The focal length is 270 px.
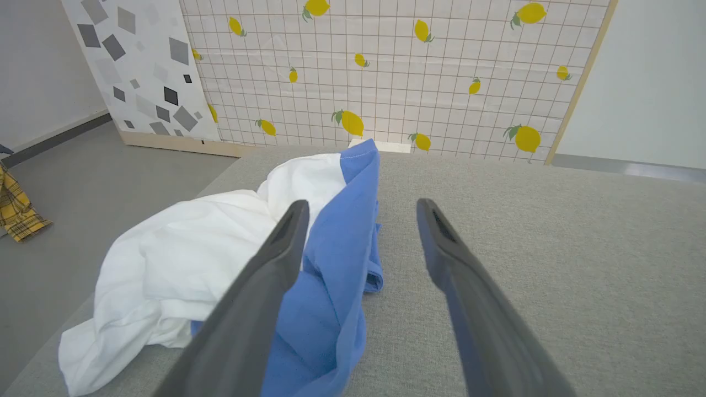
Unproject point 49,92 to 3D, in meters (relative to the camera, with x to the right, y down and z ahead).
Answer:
(-1.421, -0.453, 1.208)

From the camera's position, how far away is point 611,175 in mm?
397

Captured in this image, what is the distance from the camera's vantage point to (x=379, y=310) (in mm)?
221

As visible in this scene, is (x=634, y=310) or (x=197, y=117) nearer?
(x=634, y=310)

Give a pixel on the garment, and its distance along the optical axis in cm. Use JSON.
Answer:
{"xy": [220, 253], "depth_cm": 18.7}

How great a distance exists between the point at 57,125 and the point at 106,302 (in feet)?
5.690

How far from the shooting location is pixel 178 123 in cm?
110.4

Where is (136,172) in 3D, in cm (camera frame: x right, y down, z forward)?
(-85.6, -6.7, 106.8)

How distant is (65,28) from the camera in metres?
1.202

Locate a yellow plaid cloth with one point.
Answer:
[16,209]

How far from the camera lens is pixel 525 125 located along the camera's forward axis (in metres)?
0.828

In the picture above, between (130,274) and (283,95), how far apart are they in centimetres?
85.3

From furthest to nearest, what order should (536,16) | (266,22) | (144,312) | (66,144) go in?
(66,144), (266,22), (536,16), (144,312)

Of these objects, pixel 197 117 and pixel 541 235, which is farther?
pixel 197 117

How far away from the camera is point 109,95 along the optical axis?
1.090 meters

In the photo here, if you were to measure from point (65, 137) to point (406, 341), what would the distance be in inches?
73.87

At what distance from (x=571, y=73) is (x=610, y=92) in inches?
11.52

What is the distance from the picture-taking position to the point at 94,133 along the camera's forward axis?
4.521ft

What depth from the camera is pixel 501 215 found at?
1.034 feet
